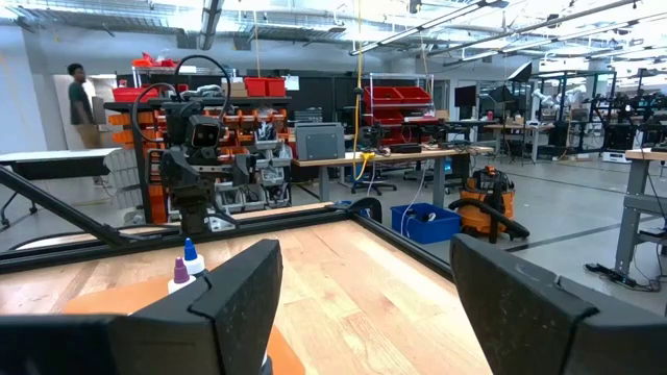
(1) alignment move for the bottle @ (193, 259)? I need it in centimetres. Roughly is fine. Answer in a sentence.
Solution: Depth aside, aligning with the bottle @ (193, 259) needs a move of 18 centimetres left and 16 centimetres down.
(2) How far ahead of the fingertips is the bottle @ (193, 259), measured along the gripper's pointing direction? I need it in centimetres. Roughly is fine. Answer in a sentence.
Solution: The fingertips would come level with the bottle @ (193, 259) after a forward move of 24 centimetres.
